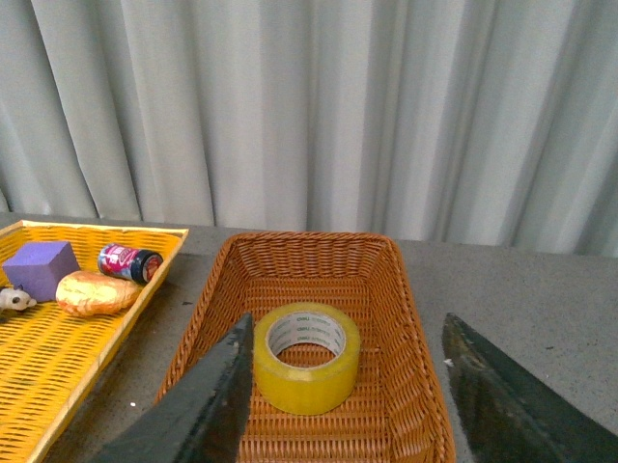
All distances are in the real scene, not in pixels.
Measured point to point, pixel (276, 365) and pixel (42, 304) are 14.3 inches apart.
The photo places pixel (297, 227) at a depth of 28.1 inches.
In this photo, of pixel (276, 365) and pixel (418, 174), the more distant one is pixel (418, 174).
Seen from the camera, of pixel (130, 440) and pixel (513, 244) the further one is pixel (513, 244).
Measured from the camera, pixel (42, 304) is 20.2 inches away.
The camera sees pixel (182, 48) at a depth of 21.9 inches.
